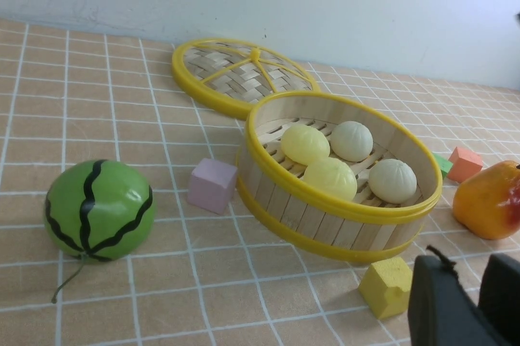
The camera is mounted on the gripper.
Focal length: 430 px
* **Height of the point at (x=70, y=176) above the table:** 6.8 cm
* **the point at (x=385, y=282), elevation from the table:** 3.1 cm
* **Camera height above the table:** 28.4 cm
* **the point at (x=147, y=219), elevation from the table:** 4.6 cm
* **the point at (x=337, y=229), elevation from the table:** 3.4 cm
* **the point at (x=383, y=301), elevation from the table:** 1.6 cm
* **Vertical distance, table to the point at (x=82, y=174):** 7.1 cm
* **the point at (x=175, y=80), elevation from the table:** 0.0 cm
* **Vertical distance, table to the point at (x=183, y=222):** 0.0 cm
